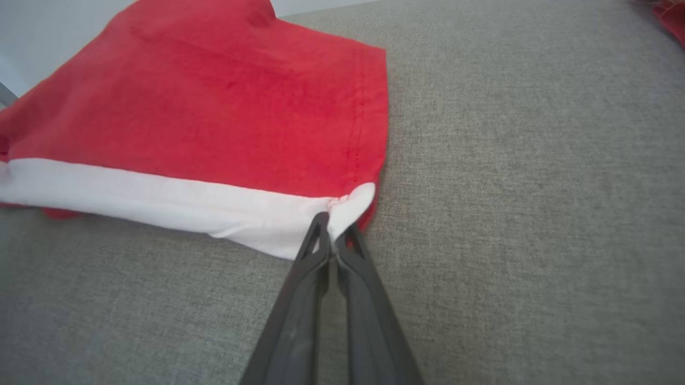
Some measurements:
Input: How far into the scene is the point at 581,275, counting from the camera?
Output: 0.082 metres.
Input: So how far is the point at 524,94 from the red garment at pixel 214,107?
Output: 0.156 metres.
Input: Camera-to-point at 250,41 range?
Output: 0.141 metres.
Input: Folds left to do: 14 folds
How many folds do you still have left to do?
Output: 14 folds
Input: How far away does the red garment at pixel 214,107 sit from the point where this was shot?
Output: 0.131 metres.
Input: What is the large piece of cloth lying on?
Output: The red and white cloth is lying on a grey textured surface.
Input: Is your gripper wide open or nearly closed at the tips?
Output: The gripper is nearly closed at the tips.
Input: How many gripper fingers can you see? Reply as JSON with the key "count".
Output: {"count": 2}
